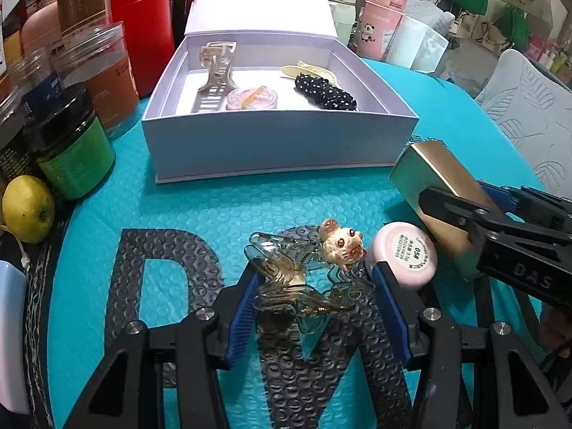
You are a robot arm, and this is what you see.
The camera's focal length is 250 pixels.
To fit around the little animal-head charm located at [342, 249], the fingers should spread 0.8 inches.
The segment joining the lilac box located at [191, 144] and the little animal-head charm located at [342, 249] has a length of 5.0 inches.
